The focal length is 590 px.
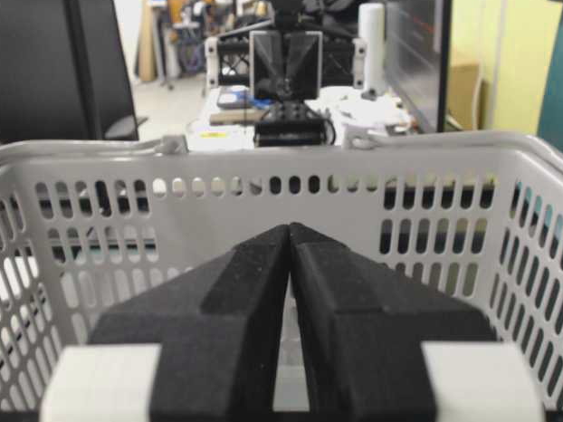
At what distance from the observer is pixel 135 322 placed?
82 mm

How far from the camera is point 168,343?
79mm

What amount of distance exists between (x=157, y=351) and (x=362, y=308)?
0.101 ft

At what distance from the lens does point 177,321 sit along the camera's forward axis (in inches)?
3.25

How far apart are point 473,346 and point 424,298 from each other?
0.048 feet

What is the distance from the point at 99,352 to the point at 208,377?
15 millimetres

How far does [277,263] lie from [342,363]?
4.2cm

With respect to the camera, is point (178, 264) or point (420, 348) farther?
point (178, 264)

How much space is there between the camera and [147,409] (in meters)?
0.075

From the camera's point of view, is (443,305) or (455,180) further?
(455,180)

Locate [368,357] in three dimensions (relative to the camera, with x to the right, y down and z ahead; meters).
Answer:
(0.012, 0.019, 0.078)

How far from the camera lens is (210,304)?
0.089 metres

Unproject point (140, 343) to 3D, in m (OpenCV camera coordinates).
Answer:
(-0.019, 0.018, 0.079)

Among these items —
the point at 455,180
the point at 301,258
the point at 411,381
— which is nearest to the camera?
the point at 411,381

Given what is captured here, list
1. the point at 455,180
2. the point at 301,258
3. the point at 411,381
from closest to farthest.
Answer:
1. the point at 411,381
2. the point at 301,258
3. the point at 455,180

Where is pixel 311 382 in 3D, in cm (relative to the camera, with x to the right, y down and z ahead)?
(0.6, 3.5, 11.9)

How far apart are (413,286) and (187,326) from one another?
0.039 m

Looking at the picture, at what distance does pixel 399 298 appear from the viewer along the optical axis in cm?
9.2

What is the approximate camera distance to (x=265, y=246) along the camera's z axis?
0.128 metres

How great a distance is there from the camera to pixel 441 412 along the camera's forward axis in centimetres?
7.4

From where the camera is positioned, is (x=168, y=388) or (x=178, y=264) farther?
(x=178, y=264)

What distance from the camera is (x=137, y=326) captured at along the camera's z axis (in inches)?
3.21
